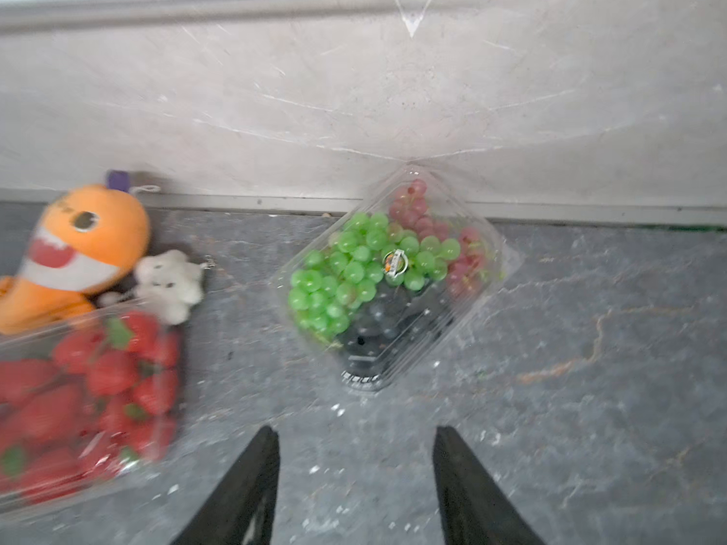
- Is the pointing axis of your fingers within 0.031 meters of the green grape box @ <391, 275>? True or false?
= false
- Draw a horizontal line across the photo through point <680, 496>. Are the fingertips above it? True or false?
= true
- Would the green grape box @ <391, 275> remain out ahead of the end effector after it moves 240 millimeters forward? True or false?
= false
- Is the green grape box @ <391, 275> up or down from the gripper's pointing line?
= down
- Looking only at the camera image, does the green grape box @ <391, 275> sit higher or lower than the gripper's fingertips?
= higher
